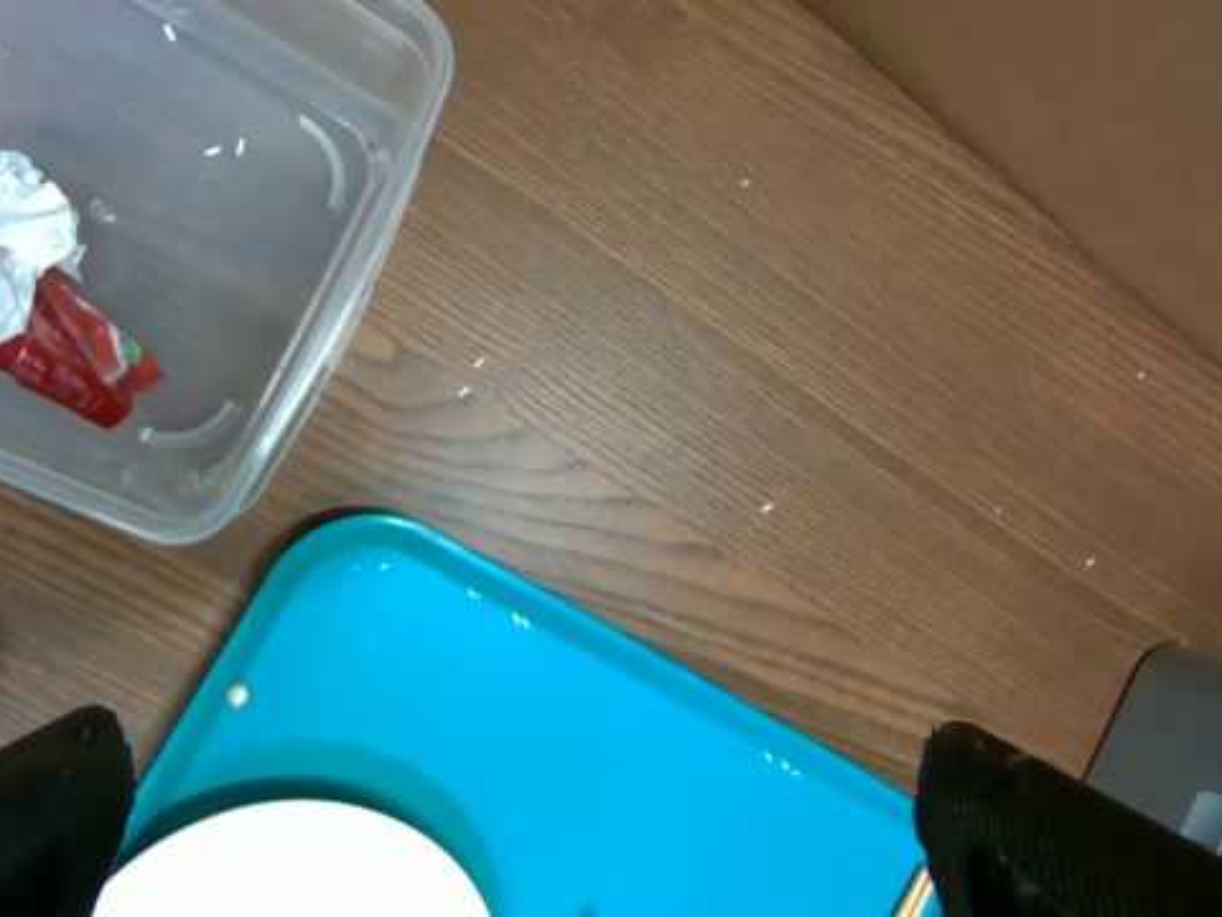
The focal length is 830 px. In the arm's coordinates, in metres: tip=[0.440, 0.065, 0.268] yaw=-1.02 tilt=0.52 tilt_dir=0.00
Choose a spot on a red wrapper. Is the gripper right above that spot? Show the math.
Red wrapper: pixel (70, 357)
Where the gripper would land: (343, 528)
Offset right in the picture ≈ -0.099 m
Offset up in the picture ≈ 0.067 m
Picture right, in the arm's axes = (cos(yaw), sin(yaw)) = (cos(-1.02), sin(-1.02)) = (0.523, -0.852)
Picture up, in the arm's axes = (-sin(yaw), cos(yaw)) = (0.852, 0.523)
Move = offset right × picture right + offset up × picture up = -0.099 × (0.523, -0.852) + 0.067 × (0.852, 0.523) = (0.005, 0.119) m
Goal = tip + move = (0.440, 0.065) + (0.005, 0.119) = (0.445, 0.184) m
Distance to move = √(0.005² + 0.119²) = 0.119 m
Lined up (within 0.02 m)? 0.119 ≥ 0.02, so no
